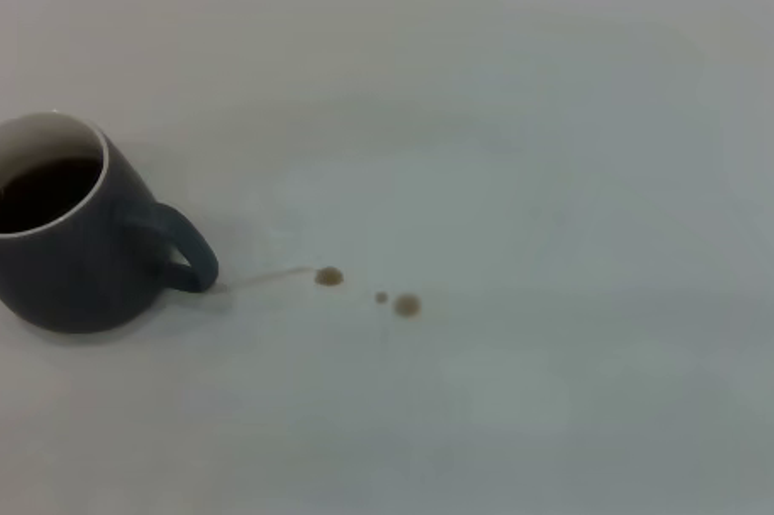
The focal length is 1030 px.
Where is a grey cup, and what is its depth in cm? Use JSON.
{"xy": [65, 227], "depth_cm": 49.2}
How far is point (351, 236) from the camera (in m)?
0.59
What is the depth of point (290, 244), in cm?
59.0
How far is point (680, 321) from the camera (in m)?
0.56
